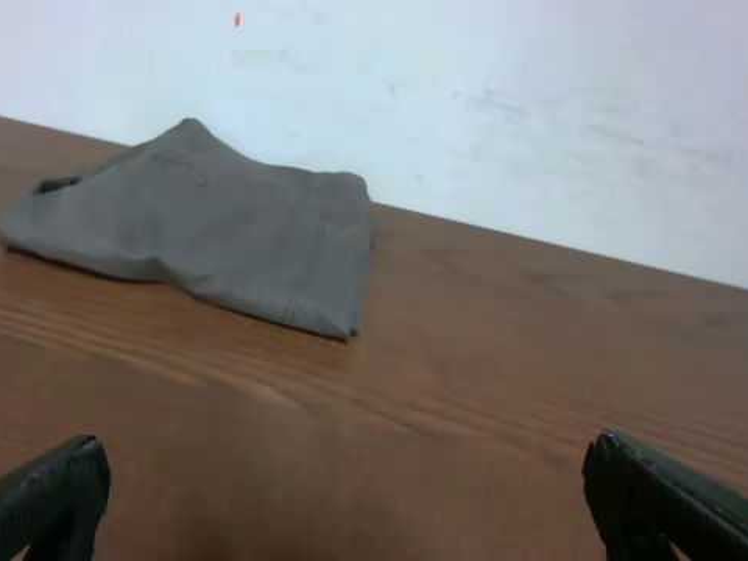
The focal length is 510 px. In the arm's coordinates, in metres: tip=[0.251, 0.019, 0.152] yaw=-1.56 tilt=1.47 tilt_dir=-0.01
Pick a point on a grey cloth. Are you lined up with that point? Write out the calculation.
Grey cloth: at (208, 220)
Going straight down, the gripper lands: below the picture
Offset right in the picture ≈ -0.093 m
Offset up in the picture ≈ 0.329 m
Picture right, in the arm's axes = (cos(yaw), sin(yaw)) = (cos(-1.56), sin(-1.56)) = (0.011, -1.000)
Picture up, in the arm's axes = (-sin(yaw), cos(yaw)) = (1.000, 0.011)
Move = offset right × picture right + offset up × picture up = -0.093 × (0.011, -1.000) + 0.329 × (1.000, 0.011) = (0.328, 0.097) m
Goal = tip + move = (0.251, 0.019) + (0.328, 0.097) = (0.579, 0.116) m
Distance to move = √(0.328² + 0.097²) = 0.342 m
Lined up (within 0.02 m)? 0.342 ≥ 0.02, so no
